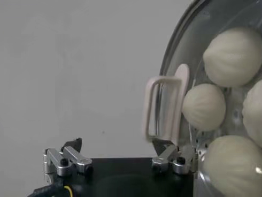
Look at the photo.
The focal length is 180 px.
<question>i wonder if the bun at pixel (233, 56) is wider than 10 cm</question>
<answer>no</answer>
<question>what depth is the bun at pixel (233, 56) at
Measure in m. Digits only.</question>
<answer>0.212</answer>
